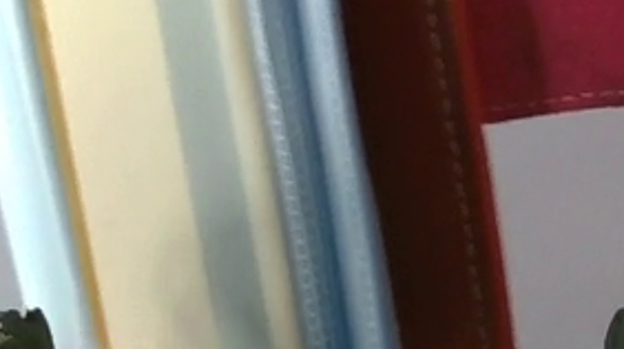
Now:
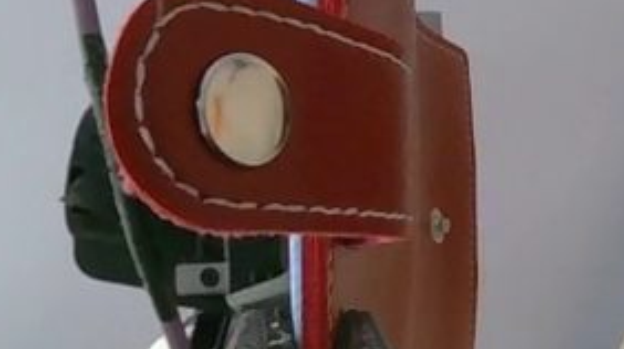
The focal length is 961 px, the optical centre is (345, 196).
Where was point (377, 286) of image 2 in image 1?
moved
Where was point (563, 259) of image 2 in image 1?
out of view
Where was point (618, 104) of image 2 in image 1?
out of view
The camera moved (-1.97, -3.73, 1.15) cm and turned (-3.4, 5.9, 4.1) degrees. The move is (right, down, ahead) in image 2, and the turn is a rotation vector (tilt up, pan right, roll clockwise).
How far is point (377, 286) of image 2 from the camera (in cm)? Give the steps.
Match in image 1: it moved, so can't triangulate
Depth ≈ 14.7 cm
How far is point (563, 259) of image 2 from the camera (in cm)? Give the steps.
Match in image 1: out of view, so can't triangulate
Depth ≈ 82.5 cm
